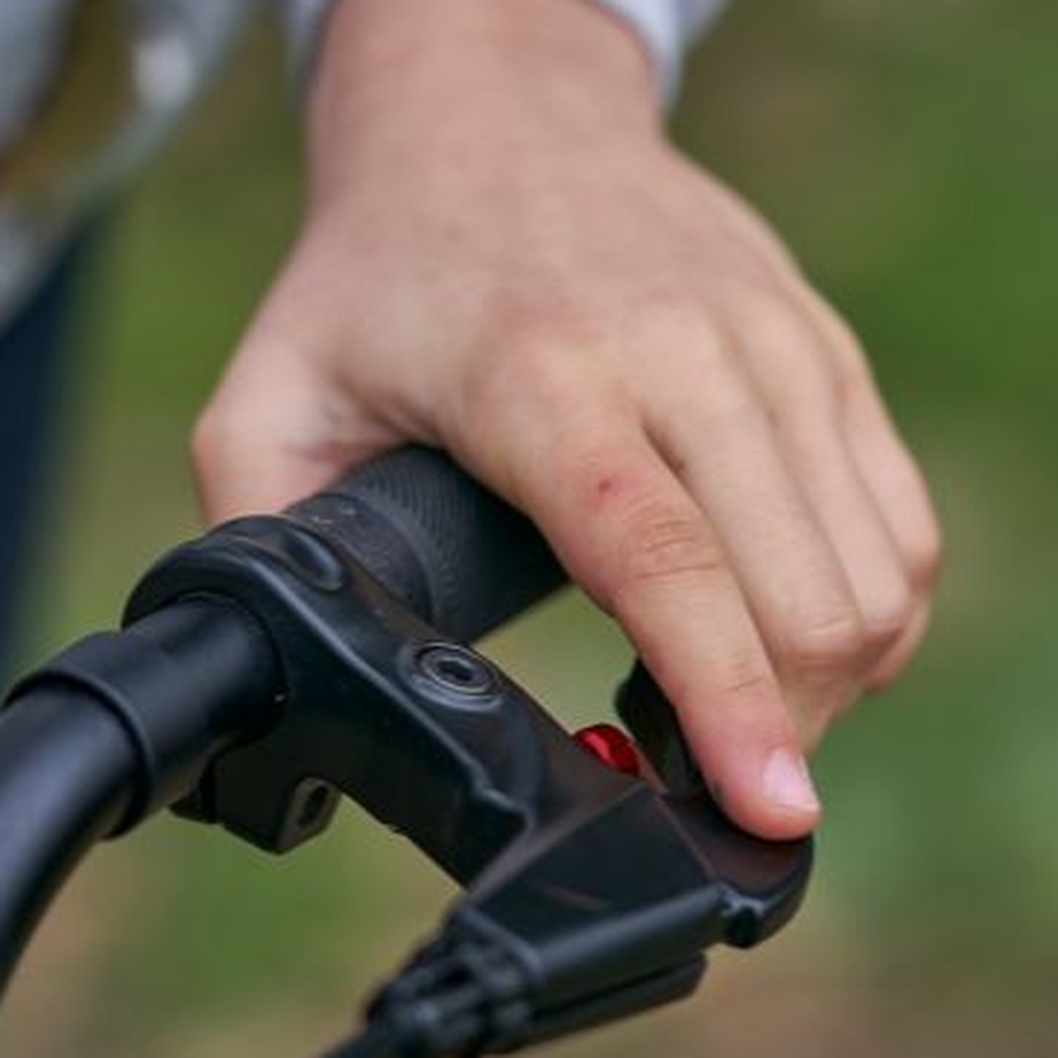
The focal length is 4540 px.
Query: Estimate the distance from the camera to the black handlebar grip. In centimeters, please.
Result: The camera is 64.0 centimetres from the black handlebar grip.
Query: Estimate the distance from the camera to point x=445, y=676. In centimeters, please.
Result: The camera is 60.0 centimetres from point x=445, y=676.
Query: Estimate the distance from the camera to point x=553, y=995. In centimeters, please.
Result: The camera is 56.4 centimetres from point x=553, y=995.
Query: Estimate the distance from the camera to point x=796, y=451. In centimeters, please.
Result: The camera is 65.2 centimetres from point x=796, y=451.
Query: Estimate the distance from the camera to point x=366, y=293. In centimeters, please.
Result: The camera is 66.7 centimetres from point x=366, y=293.
